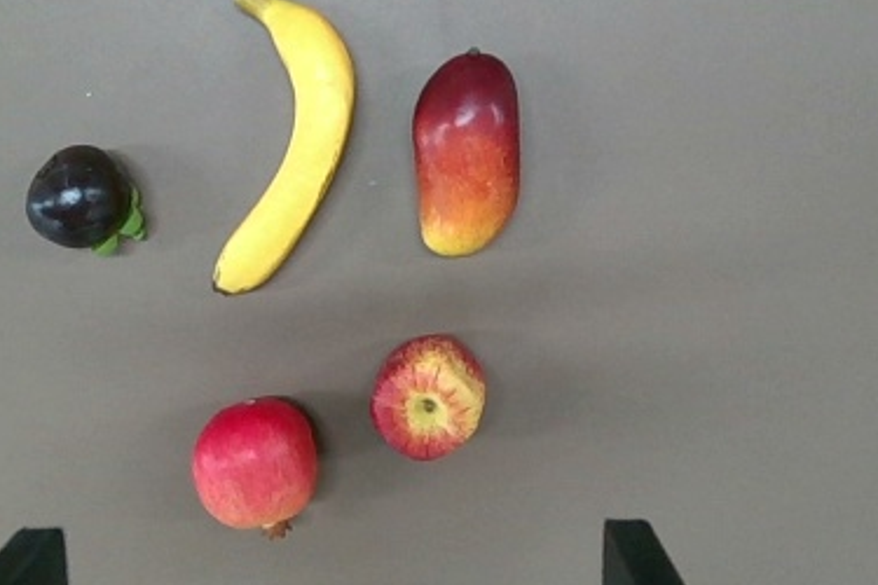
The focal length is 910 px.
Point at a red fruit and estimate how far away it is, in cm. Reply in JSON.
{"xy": [254, 450], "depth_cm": 54.0}
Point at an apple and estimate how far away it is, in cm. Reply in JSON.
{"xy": [429, 380], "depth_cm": 53.7}
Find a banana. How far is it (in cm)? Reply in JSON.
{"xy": [314, 57], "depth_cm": 53.5}
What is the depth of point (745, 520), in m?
0.60
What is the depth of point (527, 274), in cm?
58.0
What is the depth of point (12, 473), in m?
0.61
